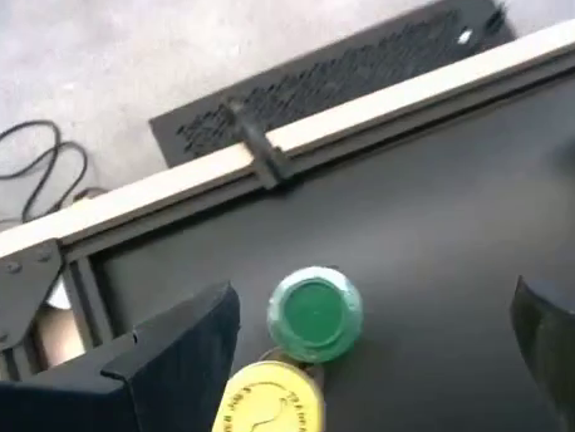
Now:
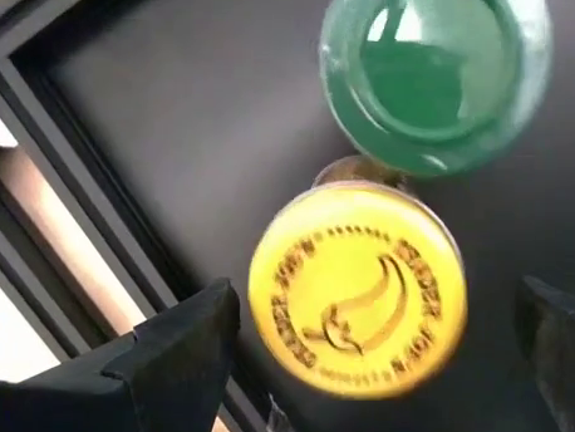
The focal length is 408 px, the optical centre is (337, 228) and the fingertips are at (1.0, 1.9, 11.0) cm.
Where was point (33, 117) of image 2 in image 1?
[87, 292]
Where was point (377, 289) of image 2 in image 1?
[277, 416]
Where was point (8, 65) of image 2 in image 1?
[85, 261]
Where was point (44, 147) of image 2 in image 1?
[87, 312]
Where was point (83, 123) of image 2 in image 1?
[113, 299]
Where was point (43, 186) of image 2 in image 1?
[71, 337]
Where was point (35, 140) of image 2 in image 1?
[83, 306]
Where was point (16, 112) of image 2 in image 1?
[78, 288]
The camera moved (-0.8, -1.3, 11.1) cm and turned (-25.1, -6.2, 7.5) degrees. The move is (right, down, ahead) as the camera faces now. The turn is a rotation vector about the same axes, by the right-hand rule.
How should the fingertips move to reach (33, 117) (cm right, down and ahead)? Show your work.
Match in image 1: (87, 292)
Lens distortion: small
Without the rotation = (87, 292) rotated by (25.1, 6.2, -7.5) degrees = (140, 140)
Disparity in x = 140 − 33 = 107 px
Pixels from centre = 140 − 337 = -197 px
Depth = (focal length × move right − pixels from centre × move ahead) / disparity = (408 × (-0.8) − (-197) × 11.1) / 107 = (-326.4 − (-2186.7)) / 107 = 1860.3 / 107 = 17.4 cm
Right of the camera ≈ -13.2 cm
Down from the camera ≈ -4.8 cm
From the fingertips = (right, down, depth) − fingertips = (-13.2, -4.8, 17.4) − (1.0, 1.9, 11.0) = (-14.2, -6.7, 6.4) cm
Is that point where the fingertips would close? no
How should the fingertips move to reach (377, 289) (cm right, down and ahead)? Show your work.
Match in image 1: (277, 416)
Lens distortion: small
Without the rotation = (277, 416) rotated by (25.1, 6.2, -7.5) degrees = (337, 228)
Disparity in y = 228 − 289 = -61 px
Pixels from centre = 228 − 228 = 0 px
Depth = (focal length × move down − pixels from centre × move ahead) / disparity = (408 × (-1.3) − 0 × 11.1) / (-61) = (-530.4 − 0) / (-61) = -530.4 / (-61) = 8.7 cm
Right of the camera = (x − centre x) × depth / focal length = (377 − 337) × 8.7 / 408 = 0.9 cm
Down from the camera = (y − centre y) × depth / focal length = (289 − 228) × 8.7 / 408 = 1.3 cm
From the fingertips = (right, down, depth) − fingertips = (0.9, 1.3, 8.7) − (1.0, 1.9, 11.0) = (-0.1, -0.6, -2.3) cm
Is that point where the fingertips would close? maybe
